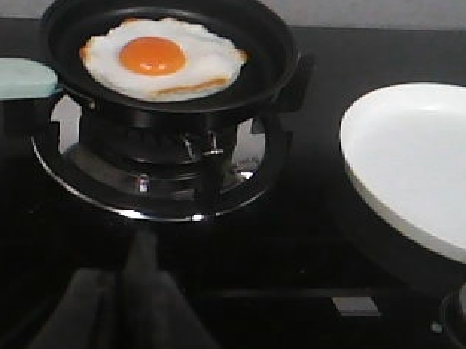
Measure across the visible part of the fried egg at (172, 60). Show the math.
Real size ≈ 10.5 cm
Opposite edges: (82, 60), (244, 60)
Size in the image = 244 − 82 = 162 px
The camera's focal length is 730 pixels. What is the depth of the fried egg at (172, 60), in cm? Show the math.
Depth = focal length × real size ÷ size in the image = 730 × 10.5 ÷ 162 = 47.3 cm
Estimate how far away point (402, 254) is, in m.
0.448
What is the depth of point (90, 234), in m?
0.440
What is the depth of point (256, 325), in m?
0.397
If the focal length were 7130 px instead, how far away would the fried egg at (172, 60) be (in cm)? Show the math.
Depth = focal length × real size ÷ size in the image = 7130 × 10.5 ÷ 162 = 462.1 cm
